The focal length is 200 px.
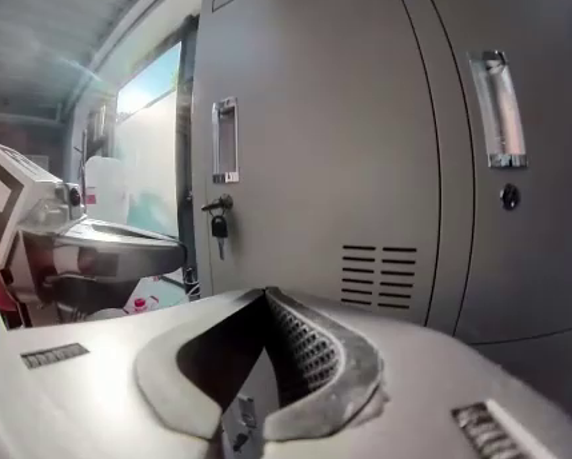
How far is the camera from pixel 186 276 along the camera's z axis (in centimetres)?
128.0

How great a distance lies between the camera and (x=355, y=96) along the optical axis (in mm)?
159

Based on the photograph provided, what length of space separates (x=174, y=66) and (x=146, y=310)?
5.985ft

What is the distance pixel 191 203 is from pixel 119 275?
4.158 feet

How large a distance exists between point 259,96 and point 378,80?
13.0cm

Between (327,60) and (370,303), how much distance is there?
0.814 feet

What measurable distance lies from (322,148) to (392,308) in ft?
0.559

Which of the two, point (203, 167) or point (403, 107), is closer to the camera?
point (403, 107)

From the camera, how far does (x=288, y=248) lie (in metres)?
0.220

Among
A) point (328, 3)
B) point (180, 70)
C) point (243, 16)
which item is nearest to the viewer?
point (328, 3)

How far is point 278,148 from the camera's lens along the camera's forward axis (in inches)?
7.94

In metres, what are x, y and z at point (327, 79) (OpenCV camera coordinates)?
(0.045, -0.146, 0.164)

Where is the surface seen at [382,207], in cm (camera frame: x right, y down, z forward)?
(8.6, -1.7, 17.4)

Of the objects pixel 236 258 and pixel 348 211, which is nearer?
pixel 348 211

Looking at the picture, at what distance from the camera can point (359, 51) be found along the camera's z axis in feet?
0.474

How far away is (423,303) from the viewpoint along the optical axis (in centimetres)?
17.5

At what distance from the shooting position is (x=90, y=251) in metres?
0.109

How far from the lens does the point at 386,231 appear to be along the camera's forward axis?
17.7 centimetres

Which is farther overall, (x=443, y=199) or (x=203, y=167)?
(x=203, y=167)

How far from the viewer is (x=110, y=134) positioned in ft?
5.818

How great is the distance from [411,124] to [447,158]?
4.2cm

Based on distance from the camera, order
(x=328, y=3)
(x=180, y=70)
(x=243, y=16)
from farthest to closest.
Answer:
(x=180, y=70) → (x=243, y=16) → (x=328, y=3)

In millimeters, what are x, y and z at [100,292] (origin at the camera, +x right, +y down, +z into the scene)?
(-173, 70, 150)
